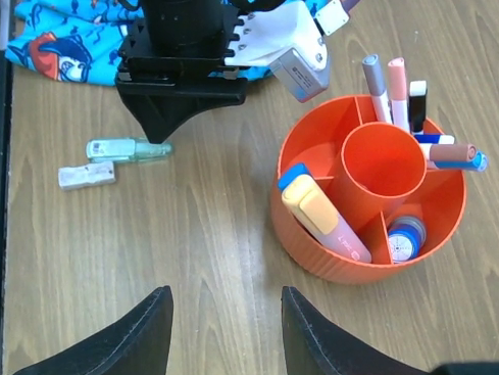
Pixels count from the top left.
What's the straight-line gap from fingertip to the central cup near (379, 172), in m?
around 0.235 m
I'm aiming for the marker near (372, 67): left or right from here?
right
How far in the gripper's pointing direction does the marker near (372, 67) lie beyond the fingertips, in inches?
around 8.5 in
